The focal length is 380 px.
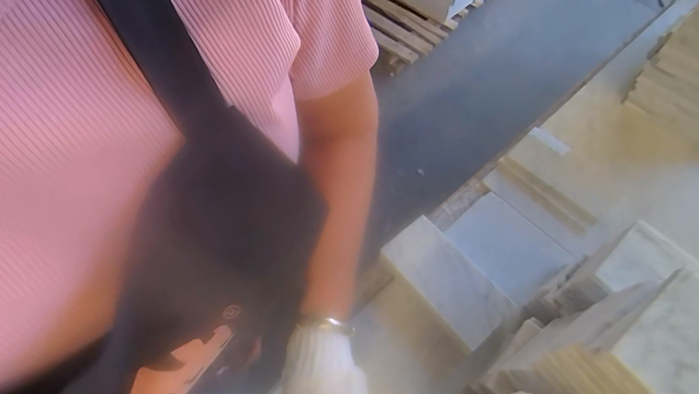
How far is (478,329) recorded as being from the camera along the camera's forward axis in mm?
423

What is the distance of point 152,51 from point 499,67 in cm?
194.5

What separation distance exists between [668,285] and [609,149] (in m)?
0.440

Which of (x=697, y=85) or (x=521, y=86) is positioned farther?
(x=521, y=86)

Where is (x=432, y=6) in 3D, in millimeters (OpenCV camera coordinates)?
(351, -801, 1599)

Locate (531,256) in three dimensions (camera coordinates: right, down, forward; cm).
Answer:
(24.5, 7.9, 50.8)

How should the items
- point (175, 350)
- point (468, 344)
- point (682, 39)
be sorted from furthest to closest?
point (682, 39) → point (468, 344) → point (175, 350)

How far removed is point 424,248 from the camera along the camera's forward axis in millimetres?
473

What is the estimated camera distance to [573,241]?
505mm

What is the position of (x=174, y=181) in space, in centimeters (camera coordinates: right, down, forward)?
(-8.4, -0.7, 18.2)

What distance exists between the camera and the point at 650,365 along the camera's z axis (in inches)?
7.63

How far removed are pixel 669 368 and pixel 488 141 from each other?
162.2cm

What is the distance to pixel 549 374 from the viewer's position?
27.5cm

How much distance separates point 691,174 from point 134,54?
2.285 feet

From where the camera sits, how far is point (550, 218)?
20.65 inches

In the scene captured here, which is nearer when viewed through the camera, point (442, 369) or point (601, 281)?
point (601, 281)

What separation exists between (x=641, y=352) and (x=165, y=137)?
0.854 feet

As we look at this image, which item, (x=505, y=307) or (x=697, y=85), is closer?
(x=505, y=307)

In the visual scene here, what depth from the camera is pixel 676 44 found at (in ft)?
1.672

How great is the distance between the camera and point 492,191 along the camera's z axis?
55.1 cm

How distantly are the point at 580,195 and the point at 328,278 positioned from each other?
0.391m

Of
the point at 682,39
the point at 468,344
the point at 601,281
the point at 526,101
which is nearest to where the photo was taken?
the point at 601,281

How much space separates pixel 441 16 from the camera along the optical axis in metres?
1.621
